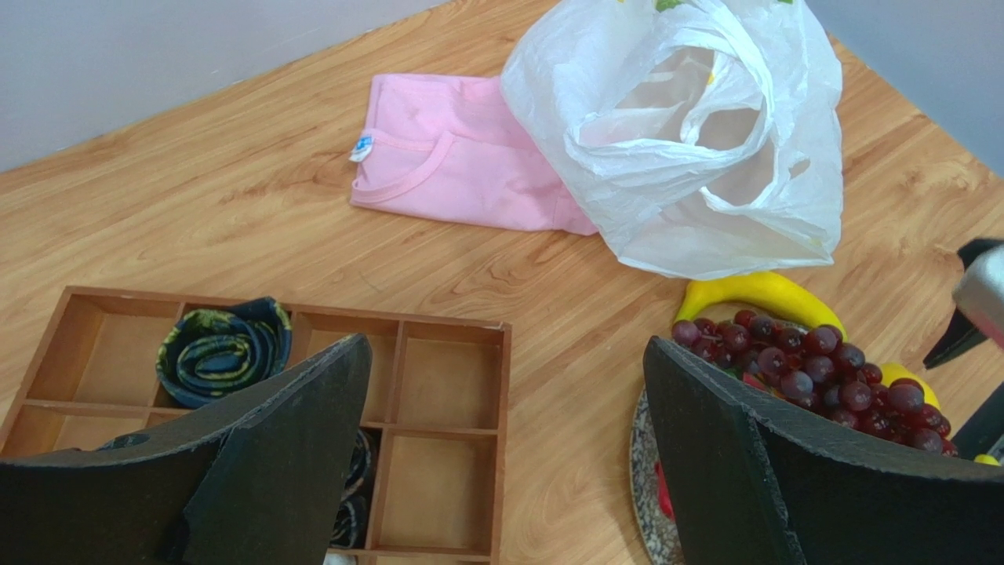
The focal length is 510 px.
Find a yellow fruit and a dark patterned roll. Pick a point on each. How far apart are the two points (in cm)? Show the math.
Yellow fruit: pixel (769, 291), depth ≈ 46.8 cm
Dark patterned roll: pixel (224, 348), depth ≈ 38.3 cm
Difference across the image ≈ 45.7 cm
Depth difference = 46.8 − 38.3 = 8.5 cm
Distance = √(difference across the image² + depth difference²) = √(45.7² + 8.5²) = 46.5 cm
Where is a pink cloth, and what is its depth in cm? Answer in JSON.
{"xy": [455, 167], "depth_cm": 50.3}
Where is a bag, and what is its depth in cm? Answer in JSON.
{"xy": [622, 85], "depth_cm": 35.2}
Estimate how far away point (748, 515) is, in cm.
8.5
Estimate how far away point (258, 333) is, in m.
0.387
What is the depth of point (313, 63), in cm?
56.3
